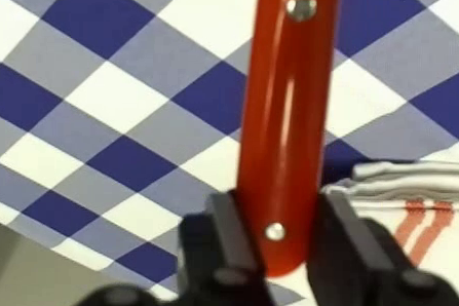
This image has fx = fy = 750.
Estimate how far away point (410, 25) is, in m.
0.322
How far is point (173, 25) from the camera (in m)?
0.351
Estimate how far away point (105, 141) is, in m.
0.432
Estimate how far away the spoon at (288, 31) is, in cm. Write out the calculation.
Physical size ≈ 1.6 cm
Edge pixels: (253, 28), (335, 37)
Size in the image = sqrt((335 - 253)^2 + (37 - 28)^2) = 82 px
Depth = focal length * physical size / size in the image = 750 * 1.6 / 82 = 14.6 cm
